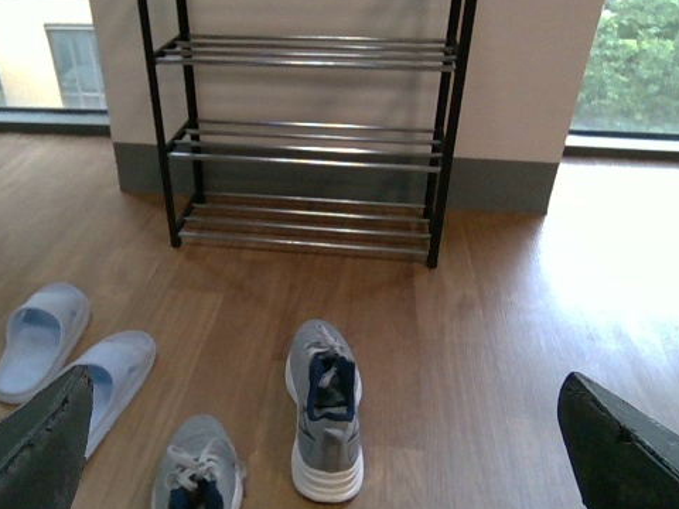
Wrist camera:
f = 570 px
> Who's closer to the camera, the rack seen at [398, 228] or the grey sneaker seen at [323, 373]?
The grey sneaker.
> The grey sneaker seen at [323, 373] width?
Around 6.7 cm, I'd say.
